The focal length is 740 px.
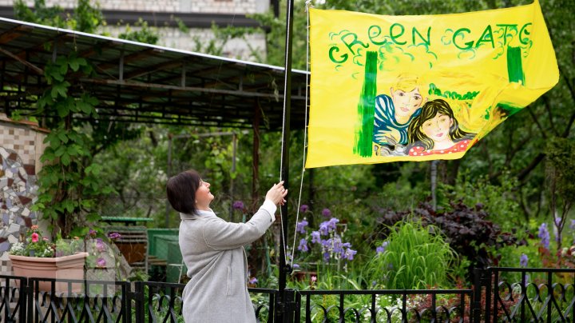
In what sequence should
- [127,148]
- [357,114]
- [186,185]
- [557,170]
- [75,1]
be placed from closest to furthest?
[186,185] < [357,114] < [557,170] < [127,148] < [75,1]

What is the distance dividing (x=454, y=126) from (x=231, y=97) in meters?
7.12

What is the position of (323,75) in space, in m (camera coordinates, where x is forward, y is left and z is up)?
(5.12, -0.25, 0.59)

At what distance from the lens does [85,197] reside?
890cm

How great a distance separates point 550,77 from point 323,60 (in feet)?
5.56

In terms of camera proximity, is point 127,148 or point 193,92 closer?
point 193,92

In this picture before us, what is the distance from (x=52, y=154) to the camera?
26.7ft

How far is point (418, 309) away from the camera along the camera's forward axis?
21.6 ft

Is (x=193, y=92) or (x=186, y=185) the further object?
(x=193, y=92)

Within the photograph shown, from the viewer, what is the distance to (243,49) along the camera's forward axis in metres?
24.2

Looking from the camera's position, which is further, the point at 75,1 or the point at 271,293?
the point at 75,1

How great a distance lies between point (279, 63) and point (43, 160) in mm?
12172

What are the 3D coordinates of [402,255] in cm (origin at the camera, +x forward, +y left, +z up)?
(752, -116, -95)

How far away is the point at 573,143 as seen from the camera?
34.9ft

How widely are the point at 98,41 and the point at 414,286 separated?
4.35 metres

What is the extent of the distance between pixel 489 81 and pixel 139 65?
5.82m

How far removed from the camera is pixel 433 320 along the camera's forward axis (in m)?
5.23

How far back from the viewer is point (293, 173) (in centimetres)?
1568

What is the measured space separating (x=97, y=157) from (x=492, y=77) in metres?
15.0

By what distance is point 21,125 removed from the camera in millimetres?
7891

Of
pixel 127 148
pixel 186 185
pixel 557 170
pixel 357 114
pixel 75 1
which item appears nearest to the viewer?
pixel 186 185

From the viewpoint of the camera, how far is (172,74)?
417 inches

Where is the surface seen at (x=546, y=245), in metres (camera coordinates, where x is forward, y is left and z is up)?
(11.39, -3.99, -1.30)
